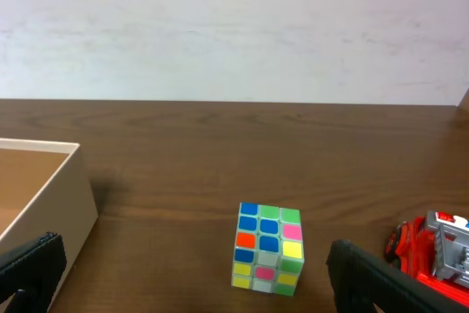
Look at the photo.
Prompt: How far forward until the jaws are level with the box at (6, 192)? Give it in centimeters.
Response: 19.9 cm.

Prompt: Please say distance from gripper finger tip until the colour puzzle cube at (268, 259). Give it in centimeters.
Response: I'd put it at 15.5 cm.

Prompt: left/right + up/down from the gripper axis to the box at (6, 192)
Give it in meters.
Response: Move 0.214 m left and 0.100 m down.

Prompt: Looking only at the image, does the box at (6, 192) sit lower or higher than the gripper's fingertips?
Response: In the image, the box at (6, 192) appears higher than the gripper's fingertips.

